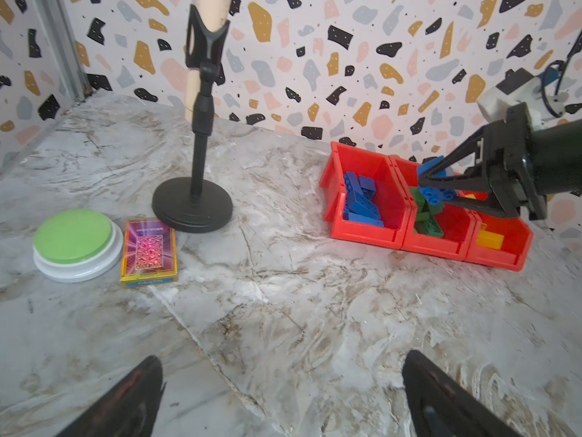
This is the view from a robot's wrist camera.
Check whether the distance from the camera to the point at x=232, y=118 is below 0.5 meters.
no
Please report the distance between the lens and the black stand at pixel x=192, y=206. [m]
0.339 meters
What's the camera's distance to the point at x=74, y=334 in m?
0.234 meters
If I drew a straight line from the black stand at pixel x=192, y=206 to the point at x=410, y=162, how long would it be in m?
0.419 meters
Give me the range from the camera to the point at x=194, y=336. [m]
0.263 meters
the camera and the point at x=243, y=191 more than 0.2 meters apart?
yes
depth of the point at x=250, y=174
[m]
0.472 meters
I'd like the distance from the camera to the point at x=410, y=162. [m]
0.502 meters
